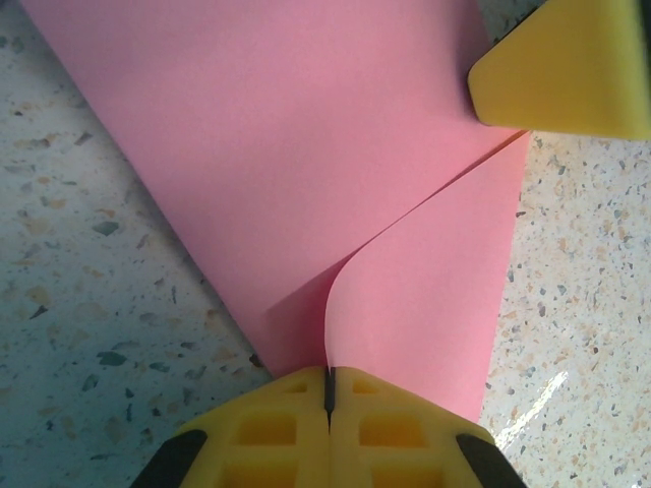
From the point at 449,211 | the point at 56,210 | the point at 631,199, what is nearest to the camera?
the point at 56,210

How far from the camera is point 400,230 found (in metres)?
0.099

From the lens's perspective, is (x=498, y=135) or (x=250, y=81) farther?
(x=498, y=135)

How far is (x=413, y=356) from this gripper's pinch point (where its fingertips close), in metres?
0.024

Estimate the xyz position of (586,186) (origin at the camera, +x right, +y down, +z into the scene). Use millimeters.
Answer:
(81, -18, 122)

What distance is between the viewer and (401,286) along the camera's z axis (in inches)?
3.95

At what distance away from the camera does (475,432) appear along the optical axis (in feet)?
0.203

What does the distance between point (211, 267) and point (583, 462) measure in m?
0.133

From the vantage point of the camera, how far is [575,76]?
7.7 cm

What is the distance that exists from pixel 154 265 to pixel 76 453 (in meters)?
0.040

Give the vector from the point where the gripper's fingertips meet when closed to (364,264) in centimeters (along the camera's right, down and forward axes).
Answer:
(0.8, -2.9, 0.4)

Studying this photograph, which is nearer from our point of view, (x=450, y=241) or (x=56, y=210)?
(x=56, y=210)

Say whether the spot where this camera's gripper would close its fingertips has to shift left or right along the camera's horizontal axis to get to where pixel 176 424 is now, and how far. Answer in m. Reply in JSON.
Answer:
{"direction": "left", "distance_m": 0.033}

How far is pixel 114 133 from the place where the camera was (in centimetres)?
7.7

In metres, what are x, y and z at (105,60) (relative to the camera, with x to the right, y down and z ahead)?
(-0.042, -0.035, 0.075)

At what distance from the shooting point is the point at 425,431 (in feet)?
0.214

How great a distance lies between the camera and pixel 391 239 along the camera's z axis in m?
0.099

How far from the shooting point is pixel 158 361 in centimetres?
8.3

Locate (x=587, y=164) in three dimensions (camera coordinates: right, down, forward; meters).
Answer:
(0.081, -0.025, 0.122)

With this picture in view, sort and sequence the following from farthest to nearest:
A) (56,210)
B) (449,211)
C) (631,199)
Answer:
(631,199), (449,211), (56,210)

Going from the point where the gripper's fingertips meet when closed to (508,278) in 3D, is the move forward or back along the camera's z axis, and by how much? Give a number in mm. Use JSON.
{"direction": "forward", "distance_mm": 20}

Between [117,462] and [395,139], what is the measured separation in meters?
0.095

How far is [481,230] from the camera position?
0.108 metres

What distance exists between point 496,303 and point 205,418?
83 mm

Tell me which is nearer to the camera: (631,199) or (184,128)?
(184,128)

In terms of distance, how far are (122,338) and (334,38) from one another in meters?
0.081

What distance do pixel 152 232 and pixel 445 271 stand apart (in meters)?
0.072
